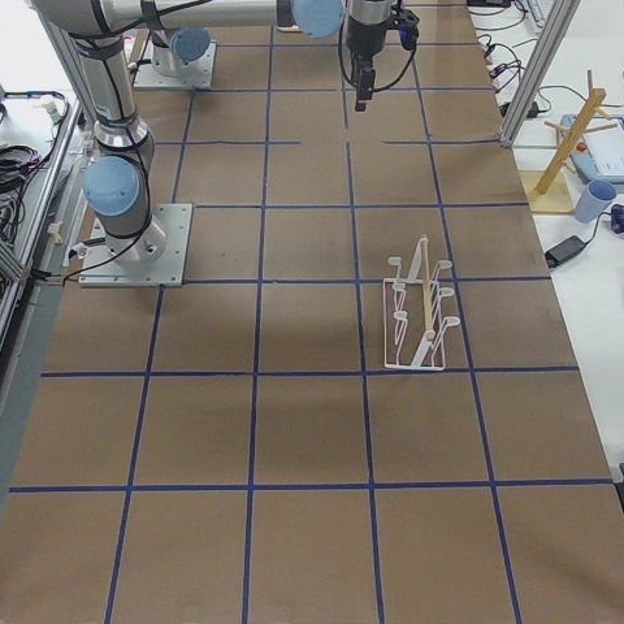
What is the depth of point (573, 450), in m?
0.973
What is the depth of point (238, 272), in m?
1.192
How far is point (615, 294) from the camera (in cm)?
124.6
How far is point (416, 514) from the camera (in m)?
0.916
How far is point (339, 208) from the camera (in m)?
1.293
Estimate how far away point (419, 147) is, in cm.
139.9
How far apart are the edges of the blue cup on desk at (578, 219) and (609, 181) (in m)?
0.125
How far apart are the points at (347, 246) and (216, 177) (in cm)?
43.3
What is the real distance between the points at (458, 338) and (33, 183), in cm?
205.7
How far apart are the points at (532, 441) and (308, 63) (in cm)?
134.2
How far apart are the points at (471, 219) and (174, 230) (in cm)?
77.8
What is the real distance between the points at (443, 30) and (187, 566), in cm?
180.6
